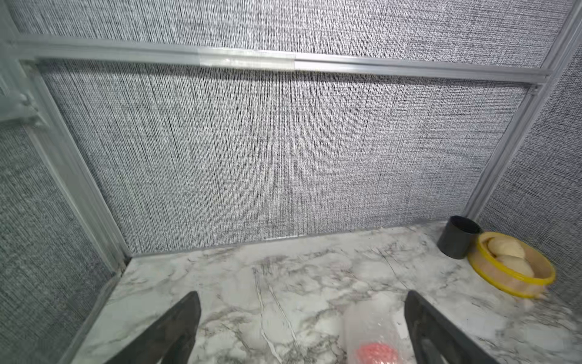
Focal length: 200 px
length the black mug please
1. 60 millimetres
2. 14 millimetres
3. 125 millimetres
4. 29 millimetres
3
